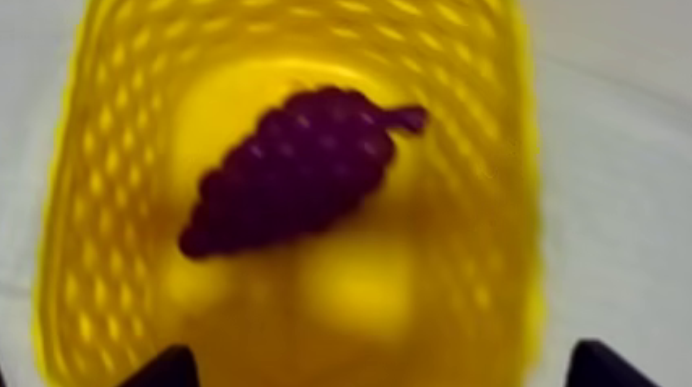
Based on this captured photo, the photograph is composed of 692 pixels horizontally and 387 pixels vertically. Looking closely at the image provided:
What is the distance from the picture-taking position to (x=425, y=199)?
31.6cm

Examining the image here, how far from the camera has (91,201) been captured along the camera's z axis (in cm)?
23.1

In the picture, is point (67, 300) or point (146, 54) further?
point (146, 54)

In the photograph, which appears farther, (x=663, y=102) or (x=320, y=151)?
(x=663, y=102)

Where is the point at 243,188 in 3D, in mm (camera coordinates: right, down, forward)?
(-48, -2, 298)

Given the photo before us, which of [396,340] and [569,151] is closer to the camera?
[396,340]

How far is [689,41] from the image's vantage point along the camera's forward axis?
311 mm

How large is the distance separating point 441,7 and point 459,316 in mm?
141

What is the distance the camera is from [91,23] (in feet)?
0.738

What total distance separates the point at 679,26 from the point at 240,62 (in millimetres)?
241

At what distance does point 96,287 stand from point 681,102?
345 mm

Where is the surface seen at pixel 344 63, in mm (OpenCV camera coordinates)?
(-1, -69, 333)

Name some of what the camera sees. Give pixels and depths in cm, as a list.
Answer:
- latticed yellow basket (106, 164): 24.6 cm

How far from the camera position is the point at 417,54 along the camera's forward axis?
12.12 inches

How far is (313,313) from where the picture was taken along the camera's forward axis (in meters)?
0.303

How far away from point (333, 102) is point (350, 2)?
0.164ft

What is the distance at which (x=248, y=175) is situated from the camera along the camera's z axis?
0.979 feet

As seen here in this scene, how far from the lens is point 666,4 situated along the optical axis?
0.966ft
